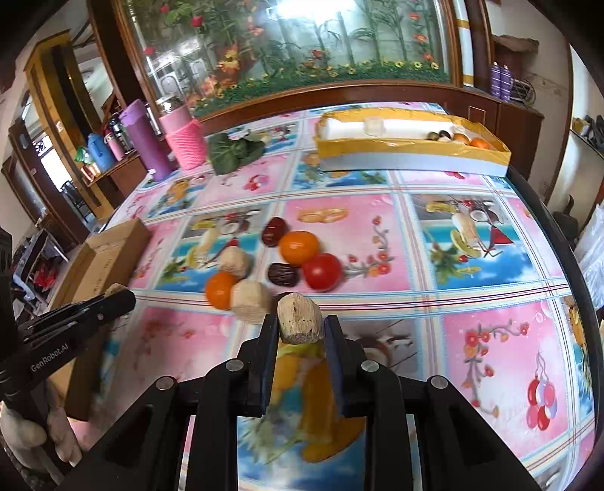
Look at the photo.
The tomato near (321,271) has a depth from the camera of 17.1 centimeters.
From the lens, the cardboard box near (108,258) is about 31.0 centimeters away.
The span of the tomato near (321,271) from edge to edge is 3.0 centimeters.
